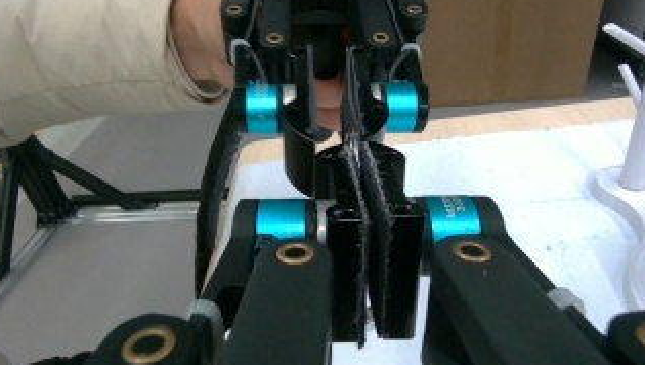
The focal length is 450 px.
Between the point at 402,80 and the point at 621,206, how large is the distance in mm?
344

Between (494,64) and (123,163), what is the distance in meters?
1.636

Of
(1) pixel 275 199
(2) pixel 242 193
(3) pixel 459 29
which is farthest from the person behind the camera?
(3) pixel 459 29

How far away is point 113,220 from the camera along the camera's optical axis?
153.1cm

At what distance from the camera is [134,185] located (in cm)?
175.0

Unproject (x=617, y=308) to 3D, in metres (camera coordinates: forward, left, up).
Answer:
(0.327, -0.211, -0.090)

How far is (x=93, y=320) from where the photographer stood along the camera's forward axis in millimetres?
1173

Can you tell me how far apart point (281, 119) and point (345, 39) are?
10.3 centimetres

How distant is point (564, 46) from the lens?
5.914 feet

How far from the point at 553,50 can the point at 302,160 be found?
1.996m

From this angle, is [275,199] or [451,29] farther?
[451,29]

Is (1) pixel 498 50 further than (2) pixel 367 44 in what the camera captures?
Yes

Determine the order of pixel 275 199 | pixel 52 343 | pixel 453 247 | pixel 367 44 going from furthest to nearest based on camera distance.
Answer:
pixel 52 343
pixel 367 44
pixel 275 199
pixel 453 247

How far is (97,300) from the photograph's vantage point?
1.234 meters

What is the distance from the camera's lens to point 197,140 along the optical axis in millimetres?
1995

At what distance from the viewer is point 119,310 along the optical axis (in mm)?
1192

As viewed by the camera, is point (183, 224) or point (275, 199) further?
point (183, 224)

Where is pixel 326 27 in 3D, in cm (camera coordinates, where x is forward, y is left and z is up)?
(21.7, -0.2, 7.7)

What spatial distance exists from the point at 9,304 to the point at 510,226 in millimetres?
1406

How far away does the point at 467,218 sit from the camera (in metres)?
0.088

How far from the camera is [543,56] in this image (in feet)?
5.997

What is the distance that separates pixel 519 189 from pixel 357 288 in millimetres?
411

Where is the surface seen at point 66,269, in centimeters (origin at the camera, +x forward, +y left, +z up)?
(135.0, 78.8, -26.8)
